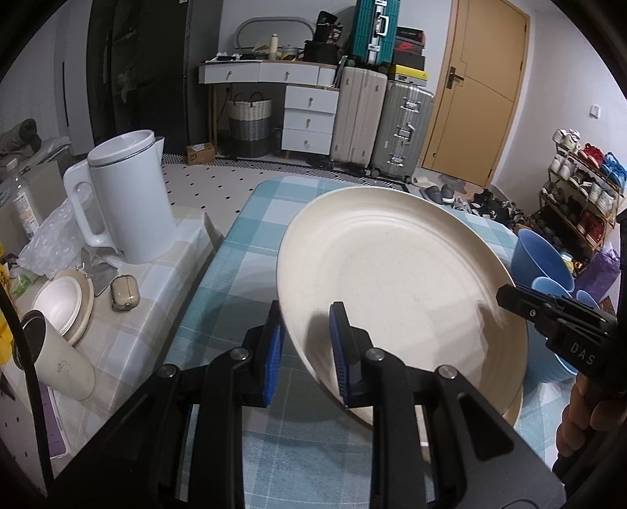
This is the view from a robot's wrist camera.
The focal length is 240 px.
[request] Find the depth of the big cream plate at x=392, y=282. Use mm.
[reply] approx. 176 millimeters
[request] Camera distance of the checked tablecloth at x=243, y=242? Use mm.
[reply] approx. 395 millimeters
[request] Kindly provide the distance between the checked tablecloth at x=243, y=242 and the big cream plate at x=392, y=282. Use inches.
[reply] approx. 11 inches
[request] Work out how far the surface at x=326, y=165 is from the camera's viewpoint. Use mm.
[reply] approx. 2039 millimeters
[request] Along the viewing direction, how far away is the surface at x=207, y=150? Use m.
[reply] approx. 1.90 meters
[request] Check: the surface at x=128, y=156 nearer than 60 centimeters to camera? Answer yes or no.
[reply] yes
